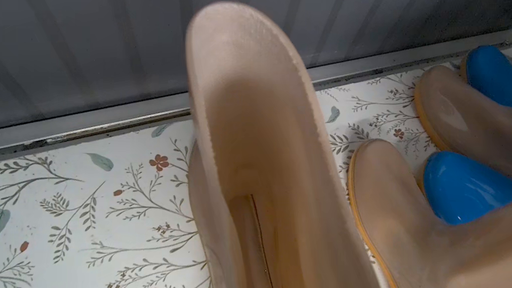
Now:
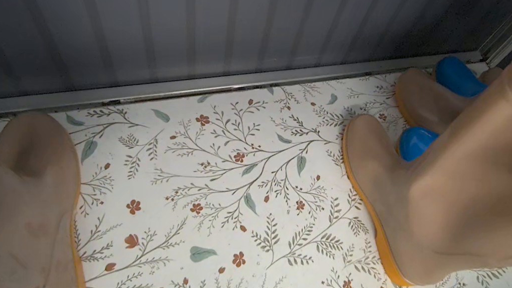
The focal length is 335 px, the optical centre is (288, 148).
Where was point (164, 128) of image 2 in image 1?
[105, 180]
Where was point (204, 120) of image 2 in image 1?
[162, 163]
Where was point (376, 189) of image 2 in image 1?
[396, 253]
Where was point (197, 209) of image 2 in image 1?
out of view
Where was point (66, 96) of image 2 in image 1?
out of view
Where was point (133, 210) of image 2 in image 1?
out of view
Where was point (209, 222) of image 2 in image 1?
out of view
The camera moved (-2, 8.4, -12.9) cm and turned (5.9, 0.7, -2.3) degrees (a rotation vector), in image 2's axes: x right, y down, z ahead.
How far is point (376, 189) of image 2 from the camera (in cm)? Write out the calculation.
In image 1: (396, 253)
Lens distortion: small, but non-square pixels can throw off triangulation
Estimated depth ≈ 44.8 cm
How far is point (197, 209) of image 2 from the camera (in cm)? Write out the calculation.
In image 1: out of view, so can't triangulate
Estimated depth ≈ 42.3 cm
